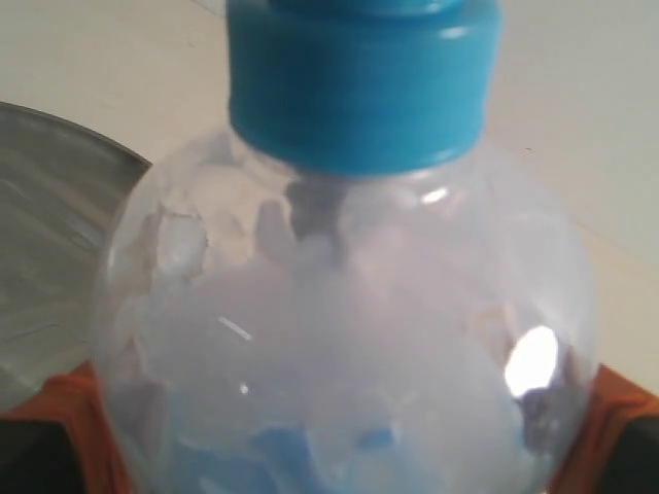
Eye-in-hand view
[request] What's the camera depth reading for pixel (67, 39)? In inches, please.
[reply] around 15.2 in
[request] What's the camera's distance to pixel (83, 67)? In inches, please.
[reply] around 14.6 in
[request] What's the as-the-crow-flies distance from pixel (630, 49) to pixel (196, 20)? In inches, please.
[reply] around 15.3 in
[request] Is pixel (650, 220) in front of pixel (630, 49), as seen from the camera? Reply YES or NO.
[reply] NO
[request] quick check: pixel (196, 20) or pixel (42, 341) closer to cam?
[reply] pixel (42, 341)
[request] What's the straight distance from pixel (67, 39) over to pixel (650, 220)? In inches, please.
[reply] around 21.9 in
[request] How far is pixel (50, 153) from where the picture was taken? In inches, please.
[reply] around 11.6 in
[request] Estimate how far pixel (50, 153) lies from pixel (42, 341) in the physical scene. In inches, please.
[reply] around 4.7 in
